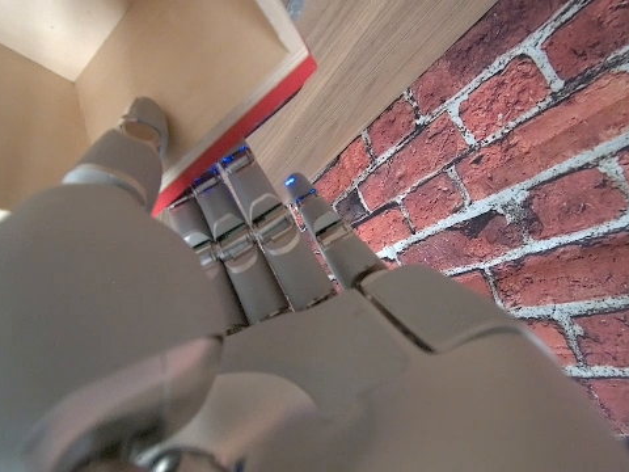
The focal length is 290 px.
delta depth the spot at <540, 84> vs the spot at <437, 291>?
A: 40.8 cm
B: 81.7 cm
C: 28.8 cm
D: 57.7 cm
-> C
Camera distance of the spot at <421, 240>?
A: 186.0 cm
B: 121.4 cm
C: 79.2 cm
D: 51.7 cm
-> D
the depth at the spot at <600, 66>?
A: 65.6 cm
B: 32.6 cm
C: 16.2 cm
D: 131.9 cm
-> B
